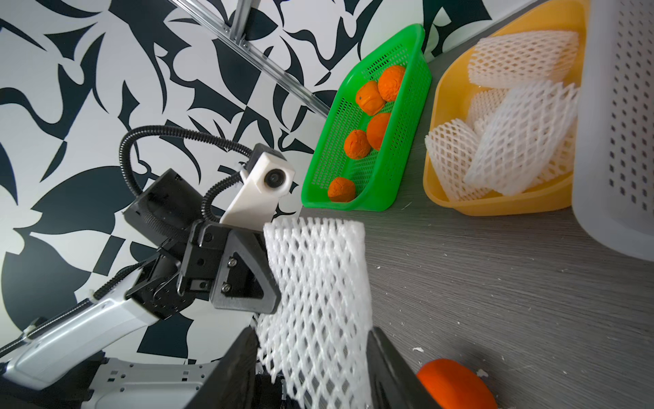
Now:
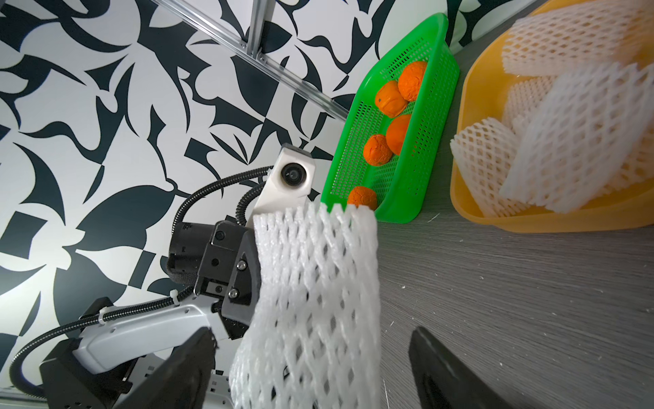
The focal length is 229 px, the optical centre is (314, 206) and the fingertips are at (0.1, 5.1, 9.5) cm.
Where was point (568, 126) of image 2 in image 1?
[515, 127]
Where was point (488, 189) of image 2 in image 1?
[454, 178]
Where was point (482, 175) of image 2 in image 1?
[450, 166]
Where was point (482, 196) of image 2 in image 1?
[449, 184]
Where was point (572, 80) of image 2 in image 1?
[519, 92]
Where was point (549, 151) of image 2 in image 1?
[501, 146]
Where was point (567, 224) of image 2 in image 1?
[511, 208]
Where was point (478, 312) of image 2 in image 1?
[442, 283]
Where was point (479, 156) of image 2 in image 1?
[448, 150]
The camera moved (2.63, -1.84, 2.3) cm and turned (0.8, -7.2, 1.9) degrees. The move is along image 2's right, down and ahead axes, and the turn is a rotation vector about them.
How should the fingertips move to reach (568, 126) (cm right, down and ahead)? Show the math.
In image 1: (515, 127)
Lens distortion: small, but non-square pixels can throw off triangulation
Depth ≈ 16.4 cm
Right of the camera ≈ 18.2 cm
Down from the camera ≈ -5.3 cm
Offset = (right, down, depth) - fingertips = (18.2, -5.3, 16.4) - (0.1, 5.1, 9.5) = (18.1, -10.4, 6.9) cm
If I closed now, would that point be between the fingertips? no
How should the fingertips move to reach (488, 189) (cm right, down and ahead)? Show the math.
In image 1: (454, 178)
Lens distortion: small, but non-square pixels can throw off triangulation
Depth ≈ 23.9 cm
Right of the camera ≈ 18.2 cm
Down from the camera ≈ -1.6 cm
Offset = (right, down, depth) - fingertips = (18.2, -1.6, 23.9) - (0.1, 5.1, 9.5) = (18.1, -6.7, 14.4) cm
If I closed now, would that point be between the fingertips? no
